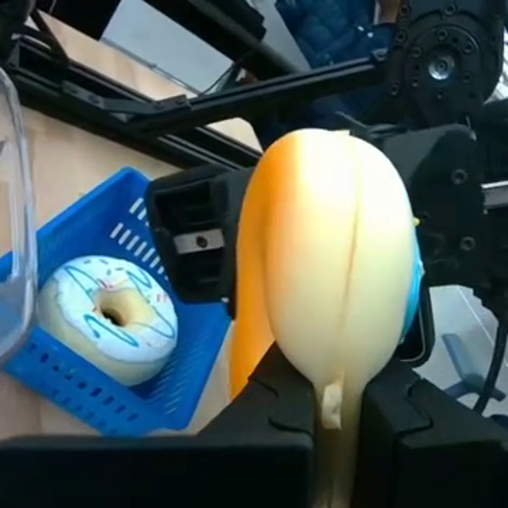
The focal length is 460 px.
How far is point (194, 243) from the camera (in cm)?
21.8
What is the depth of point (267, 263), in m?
0.09
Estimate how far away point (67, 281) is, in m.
0.25
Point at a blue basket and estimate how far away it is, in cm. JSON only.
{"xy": [99, 227], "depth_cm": 31.3}
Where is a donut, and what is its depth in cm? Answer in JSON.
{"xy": [105, 311], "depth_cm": 26.7}
